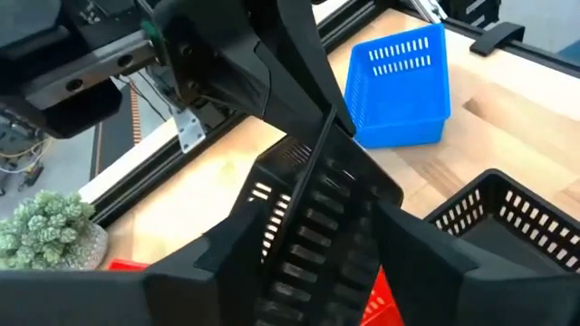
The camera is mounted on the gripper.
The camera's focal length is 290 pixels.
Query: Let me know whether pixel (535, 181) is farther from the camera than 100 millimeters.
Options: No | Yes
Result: Yes
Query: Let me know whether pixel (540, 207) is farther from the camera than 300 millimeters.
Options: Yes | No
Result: No
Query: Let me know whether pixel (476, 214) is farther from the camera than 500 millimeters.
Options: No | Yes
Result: No
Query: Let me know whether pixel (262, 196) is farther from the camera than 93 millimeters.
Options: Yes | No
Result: Yes
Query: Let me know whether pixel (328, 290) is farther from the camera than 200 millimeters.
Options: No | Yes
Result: No
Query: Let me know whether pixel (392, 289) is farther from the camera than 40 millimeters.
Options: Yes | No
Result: Yes
